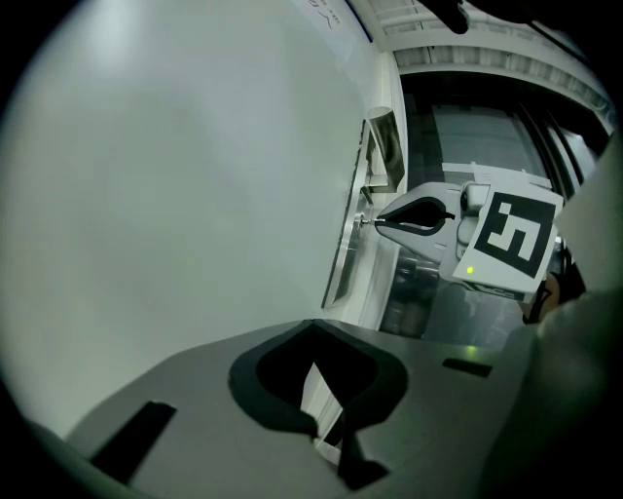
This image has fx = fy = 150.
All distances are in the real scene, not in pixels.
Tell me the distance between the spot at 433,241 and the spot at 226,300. About 21.0 centimeters apart.
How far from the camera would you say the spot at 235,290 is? It's 9.2 centimeters away.
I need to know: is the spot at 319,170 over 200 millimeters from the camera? No.
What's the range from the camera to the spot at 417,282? Close to 50.1 centimeters.
